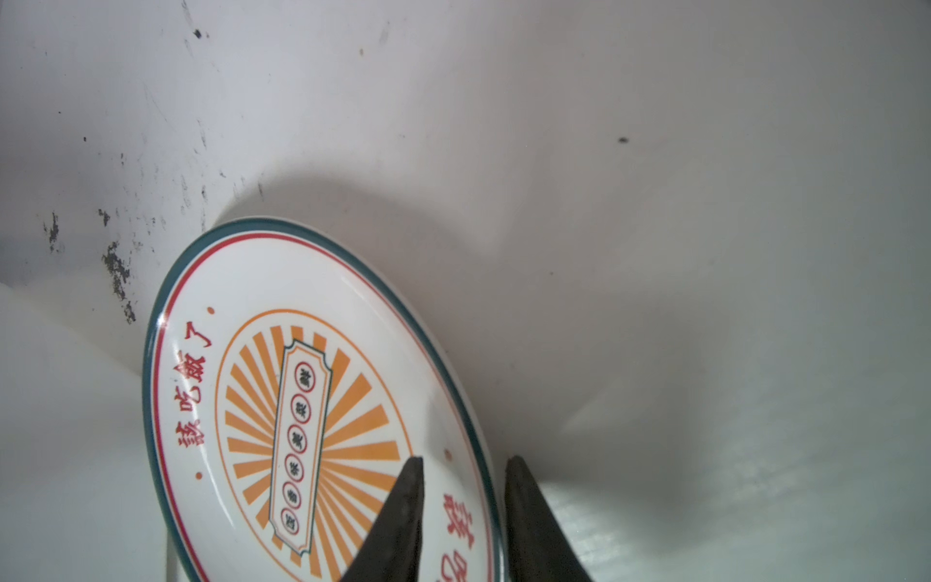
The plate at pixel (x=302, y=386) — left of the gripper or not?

Yes

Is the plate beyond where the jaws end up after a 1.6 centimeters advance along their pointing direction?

Yes

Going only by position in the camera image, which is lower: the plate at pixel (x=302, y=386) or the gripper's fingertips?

The gripper's fingertips

